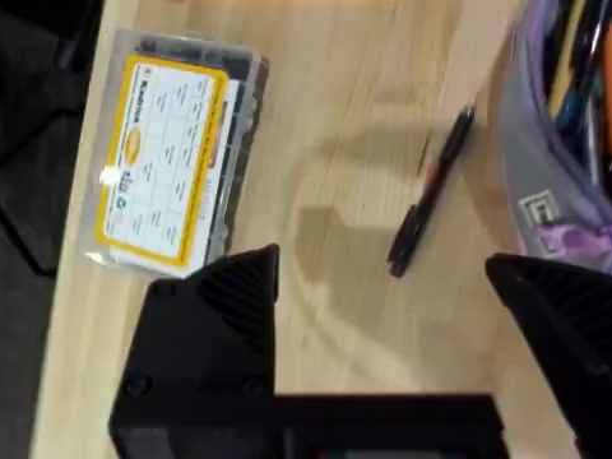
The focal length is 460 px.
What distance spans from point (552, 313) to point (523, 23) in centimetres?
16.5

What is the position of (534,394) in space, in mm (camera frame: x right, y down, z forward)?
(159, 115, 332)

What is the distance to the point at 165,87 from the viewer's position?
1.210 ft

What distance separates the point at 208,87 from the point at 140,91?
0.204 ft

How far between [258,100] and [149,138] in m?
0.094

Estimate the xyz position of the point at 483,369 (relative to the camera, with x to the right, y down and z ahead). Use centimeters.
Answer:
(12.7, 10.0, 34.1)

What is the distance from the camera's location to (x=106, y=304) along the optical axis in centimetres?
43.2

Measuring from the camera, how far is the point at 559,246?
0.890 ft

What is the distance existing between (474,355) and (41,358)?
1.581 metres

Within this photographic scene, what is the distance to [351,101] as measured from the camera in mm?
365

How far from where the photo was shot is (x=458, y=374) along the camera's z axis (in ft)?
1.134

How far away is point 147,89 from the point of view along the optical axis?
0.374 metres

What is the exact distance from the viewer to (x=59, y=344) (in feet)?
1.470

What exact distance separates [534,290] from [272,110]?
0.264 m

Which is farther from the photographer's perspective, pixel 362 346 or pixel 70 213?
pixel 70 213

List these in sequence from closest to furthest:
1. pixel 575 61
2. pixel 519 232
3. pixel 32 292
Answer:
1. pixel 575 61
2. pixel 519 232
3. pixel 32 292

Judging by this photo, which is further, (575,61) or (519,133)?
(575,61)

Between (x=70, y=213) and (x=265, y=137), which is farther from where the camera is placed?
(x=70, y=213)

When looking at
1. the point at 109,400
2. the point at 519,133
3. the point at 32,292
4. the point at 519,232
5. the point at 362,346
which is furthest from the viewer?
the point at 32,292

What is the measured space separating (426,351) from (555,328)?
194 millimetres

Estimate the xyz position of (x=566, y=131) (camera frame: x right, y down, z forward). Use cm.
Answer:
(15.8, -5.9, 29.2)

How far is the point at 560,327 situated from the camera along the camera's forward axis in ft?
0.539

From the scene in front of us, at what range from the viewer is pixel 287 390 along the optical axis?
39.5 cm
